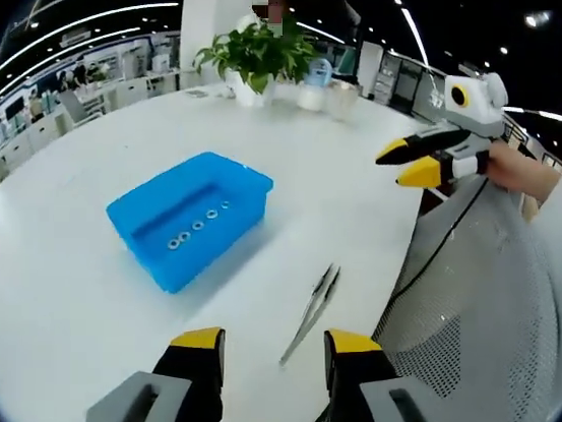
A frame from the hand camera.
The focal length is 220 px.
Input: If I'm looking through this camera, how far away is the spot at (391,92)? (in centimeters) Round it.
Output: 455 centimeters or so.
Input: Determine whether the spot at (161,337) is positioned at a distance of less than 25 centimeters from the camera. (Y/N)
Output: Y.
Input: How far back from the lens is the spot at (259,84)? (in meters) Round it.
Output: Approximately 0.58 meters.
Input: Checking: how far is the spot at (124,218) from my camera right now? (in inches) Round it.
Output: The spot at (124,218) sits about 8 inches away.
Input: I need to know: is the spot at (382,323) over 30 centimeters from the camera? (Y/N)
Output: N.
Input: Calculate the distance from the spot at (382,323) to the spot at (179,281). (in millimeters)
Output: My estimate is 227 millimeters.
